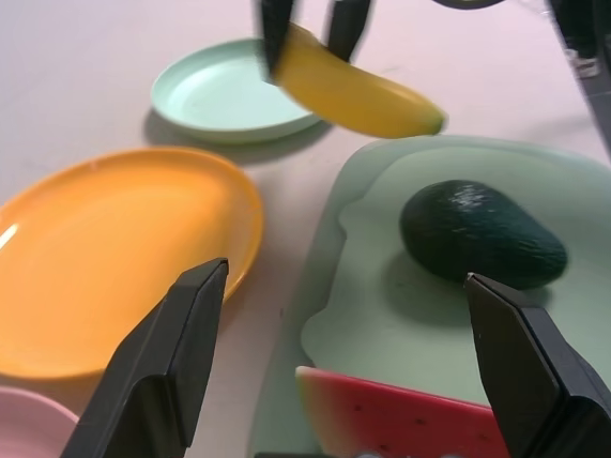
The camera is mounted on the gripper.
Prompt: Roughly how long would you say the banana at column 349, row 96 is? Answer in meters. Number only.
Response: 0.086

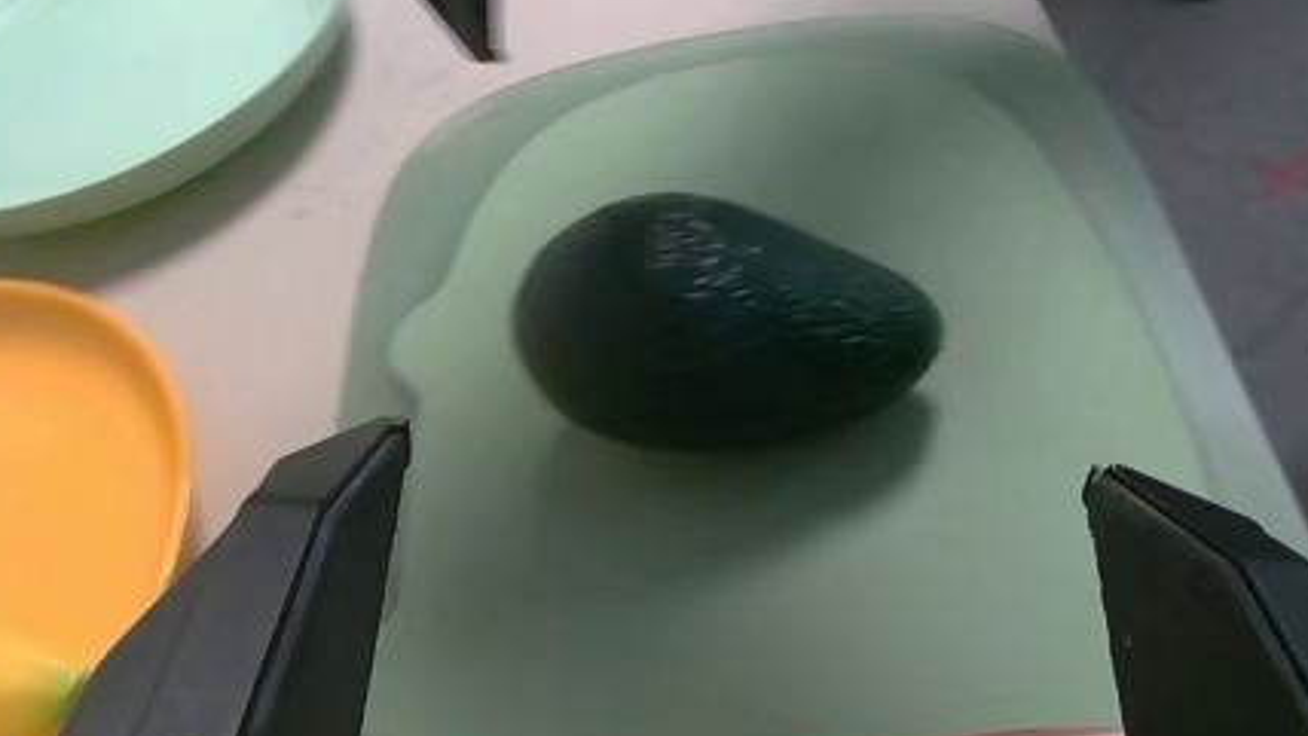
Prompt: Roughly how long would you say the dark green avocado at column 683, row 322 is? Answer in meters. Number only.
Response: 0.085

